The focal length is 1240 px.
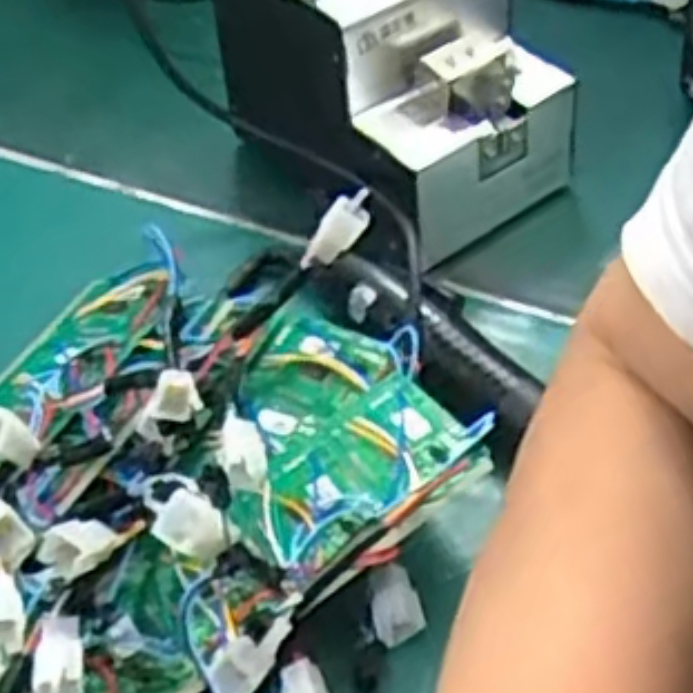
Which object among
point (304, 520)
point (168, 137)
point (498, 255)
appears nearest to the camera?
point (304, 520)

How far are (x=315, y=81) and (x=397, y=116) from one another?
0.420 ft

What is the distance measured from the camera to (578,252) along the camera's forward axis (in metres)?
0.761

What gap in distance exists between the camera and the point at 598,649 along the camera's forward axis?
10.94 inches

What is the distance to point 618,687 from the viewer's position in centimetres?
27.2

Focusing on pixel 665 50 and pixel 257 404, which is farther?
pixel 665 50

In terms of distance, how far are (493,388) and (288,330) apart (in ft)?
0.376

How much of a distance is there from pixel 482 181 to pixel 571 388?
0.348 meters

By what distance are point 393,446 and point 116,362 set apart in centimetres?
15.8

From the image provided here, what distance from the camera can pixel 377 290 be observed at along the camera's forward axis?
64.0cm

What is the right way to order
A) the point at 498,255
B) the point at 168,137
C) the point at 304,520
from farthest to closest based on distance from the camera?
the point at 168,137 > the point at 498,255 > the point at 304,520

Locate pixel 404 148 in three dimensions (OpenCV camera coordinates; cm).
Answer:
(3.1, -10.7, 66.0)

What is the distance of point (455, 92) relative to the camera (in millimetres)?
662

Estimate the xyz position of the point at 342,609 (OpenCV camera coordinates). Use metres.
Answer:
(-0.001, 0.111, 0.542)

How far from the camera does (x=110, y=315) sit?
0.670 metres

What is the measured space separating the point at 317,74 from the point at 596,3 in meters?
0.230

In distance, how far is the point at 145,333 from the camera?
0.637m

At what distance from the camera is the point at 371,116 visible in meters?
0.669

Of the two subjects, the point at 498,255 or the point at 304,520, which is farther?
the point at 498,255

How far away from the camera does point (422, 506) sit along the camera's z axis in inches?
20.55

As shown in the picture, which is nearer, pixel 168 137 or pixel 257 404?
pixel 257 404

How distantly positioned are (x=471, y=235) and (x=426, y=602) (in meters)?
0.233

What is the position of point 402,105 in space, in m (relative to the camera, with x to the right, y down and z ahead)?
(0.031, -0.133, 0.677)
